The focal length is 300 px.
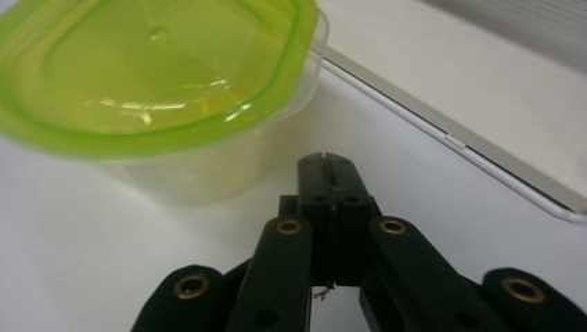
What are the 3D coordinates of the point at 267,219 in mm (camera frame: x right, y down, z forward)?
(-10, 23, 129)

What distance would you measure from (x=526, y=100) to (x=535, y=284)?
12.7cm

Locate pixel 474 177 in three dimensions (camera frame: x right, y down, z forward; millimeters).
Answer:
(85, 5, 140)

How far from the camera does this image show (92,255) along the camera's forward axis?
12.0cm

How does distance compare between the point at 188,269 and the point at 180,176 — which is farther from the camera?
the point at 180,176

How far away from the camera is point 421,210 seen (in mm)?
132

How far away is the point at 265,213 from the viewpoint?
0.131 metres

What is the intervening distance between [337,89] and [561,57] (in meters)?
0.124

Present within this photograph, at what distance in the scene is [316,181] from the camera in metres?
0.090

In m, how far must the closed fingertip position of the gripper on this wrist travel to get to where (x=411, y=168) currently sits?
0.058

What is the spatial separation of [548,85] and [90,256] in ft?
0.752

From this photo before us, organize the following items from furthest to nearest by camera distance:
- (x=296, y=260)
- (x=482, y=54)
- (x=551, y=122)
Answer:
(x=482, y=54) → (x=551, y=122) → (x=296, y=260)

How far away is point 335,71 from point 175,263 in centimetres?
13.1

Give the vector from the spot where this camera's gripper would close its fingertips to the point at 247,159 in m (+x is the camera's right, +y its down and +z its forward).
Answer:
(-0.029, -0.011, 0.019)

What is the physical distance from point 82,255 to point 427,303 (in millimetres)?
129

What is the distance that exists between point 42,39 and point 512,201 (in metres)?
0.274

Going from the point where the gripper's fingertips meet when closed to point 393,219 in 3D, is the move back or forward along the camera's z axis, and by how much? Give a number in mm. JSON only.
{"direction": "back", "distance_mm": 37}

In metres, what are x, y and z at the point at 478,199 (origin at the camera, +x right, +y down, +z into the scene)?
(0.084, 0.015, 0.134)

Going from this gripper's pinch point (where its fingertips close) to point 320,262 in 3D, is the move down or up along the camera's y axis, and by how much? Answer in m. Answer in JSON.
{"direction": "down", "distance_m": 0.017}

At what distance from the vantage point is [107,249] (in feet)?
0.398

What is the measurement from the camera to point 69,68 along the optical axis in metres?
0.172

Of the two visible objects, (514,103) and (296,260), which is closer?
(296,260)

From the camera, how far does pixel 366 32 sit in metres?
0.176

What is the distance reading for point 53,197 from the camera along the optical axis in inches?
5.26

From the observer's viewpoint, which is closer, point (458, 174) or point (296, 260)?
point (296, 260)

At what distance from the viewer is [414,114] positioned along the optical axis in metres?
0.156

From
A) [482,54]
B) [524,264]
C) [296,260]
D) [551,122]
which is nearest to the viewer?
[296,260]
